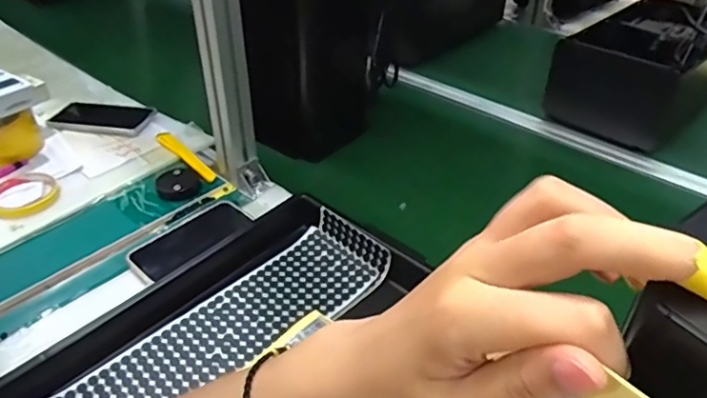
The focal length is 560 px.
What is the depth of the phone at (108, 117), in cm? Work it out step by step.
Edges: (54, 115), (149, 123)
True size across the view ≈ 15.7 cm
Apparent size = sqrt((149 - 54)^2 + (123 - 115)^2) = 95 px
Depth = focal length * true size / apparent size = 560 * 15.7 / 95 = 92.5 cm
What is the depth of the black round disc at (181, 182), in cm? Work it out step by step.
Edges: (155, 184), (202, 184)
True size across the view ≈ 6.6 cm
Apparent size = 202 - 155 = 47 px
Depth = focal length * true size / apparent size = 560 * 6.6 / 47 = 78.6 cm
